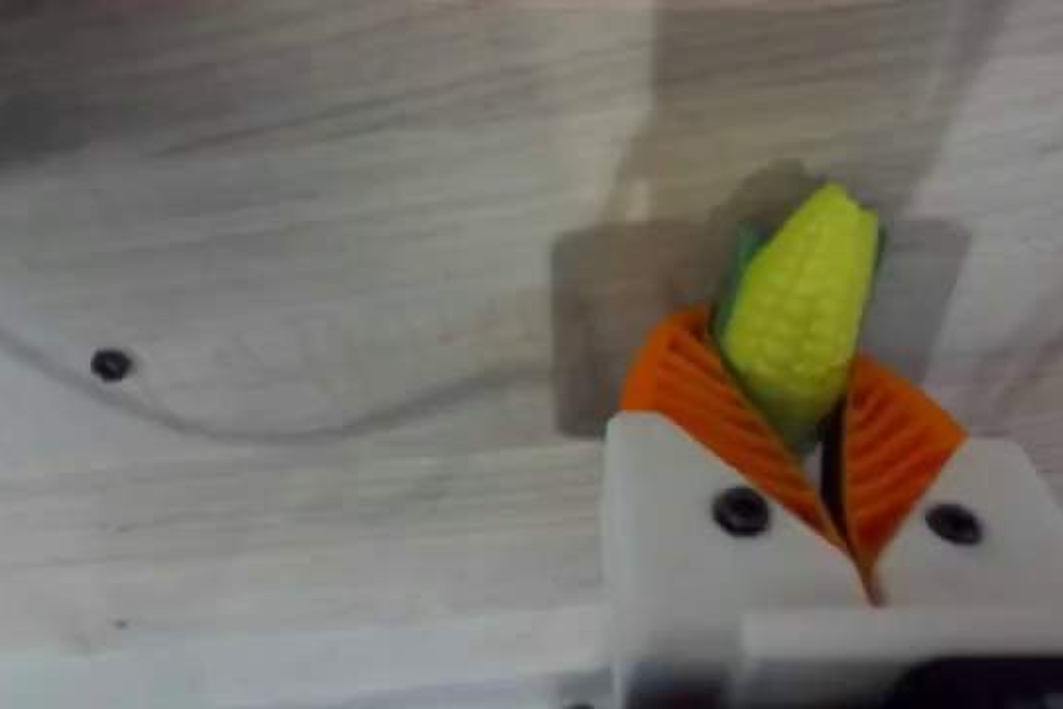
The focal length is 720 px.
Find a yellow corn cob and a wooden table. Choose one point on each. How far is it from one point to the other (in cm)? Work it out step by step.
Yellow corn cob: at (806, 310), depth: about 17.3 cm
Wooden table: at (321, 237), depth: about 18.0 cm
Offset across the image: about 12.1 cm
Depth offset = 18.0 - 17.3 = 0.7 cm
Total distance = sqrt(offset across the image^2 + depth offset^2) = sqrt(12.1^2 + 0.7^2) = 12.1 cm
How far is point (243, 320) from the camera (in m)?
0.190
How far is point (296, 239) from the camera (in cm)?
17.9
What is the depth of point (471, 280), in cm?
18.7
